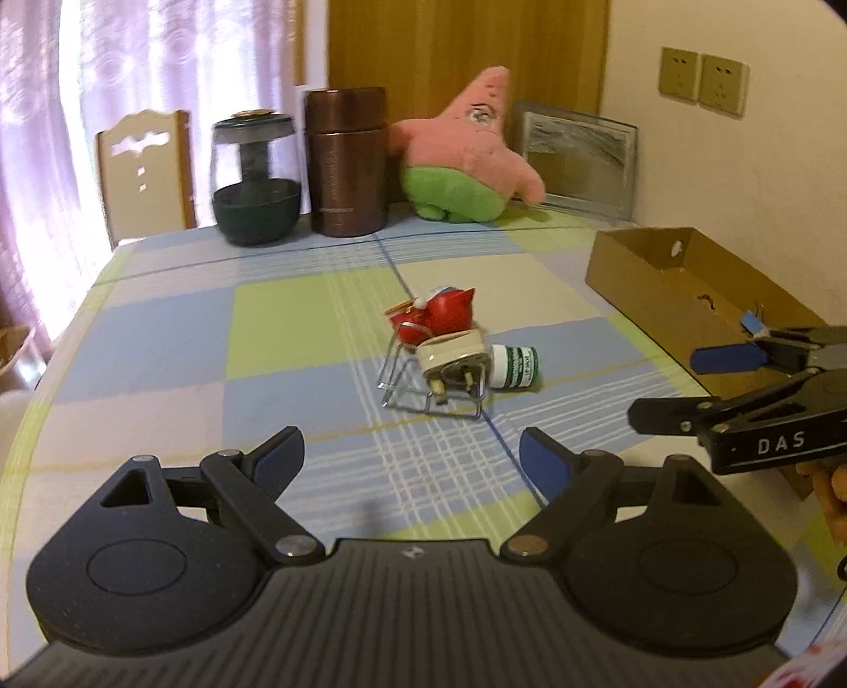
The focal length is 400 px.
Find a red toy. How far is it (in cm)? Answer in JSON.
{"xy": [419, 321], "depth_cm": 30.3}
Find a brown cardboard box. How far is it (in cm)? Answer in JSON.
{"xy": [663, 278], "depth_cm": 30.3}
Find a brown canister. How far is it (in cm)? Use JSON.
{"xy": [345, 120], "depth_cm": 41.6}
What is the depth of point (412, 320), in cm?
30.3
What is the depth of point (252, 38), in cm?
93.9
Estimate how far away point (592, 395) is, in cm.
28.0
